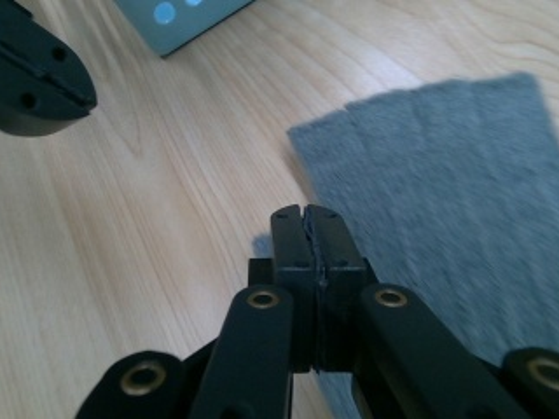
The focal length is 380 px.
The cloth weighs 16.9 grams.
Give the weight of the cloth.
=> 16.9 grams
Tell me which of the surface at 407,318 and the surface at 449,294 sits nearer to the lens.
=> surface at 407,318
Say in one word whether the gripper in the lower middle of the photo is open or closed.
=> Closed
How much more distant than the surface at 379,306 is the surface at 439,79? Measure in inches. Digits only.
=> 3.5
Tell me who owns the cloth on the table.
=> Can't tell from the photo.
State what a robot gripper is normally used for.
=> It is used for grasping and moving objects.
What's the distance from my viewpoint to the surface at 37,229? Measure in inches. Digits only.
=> 6.5
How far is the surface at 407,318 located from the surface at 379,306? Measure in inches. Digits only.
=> 0.2
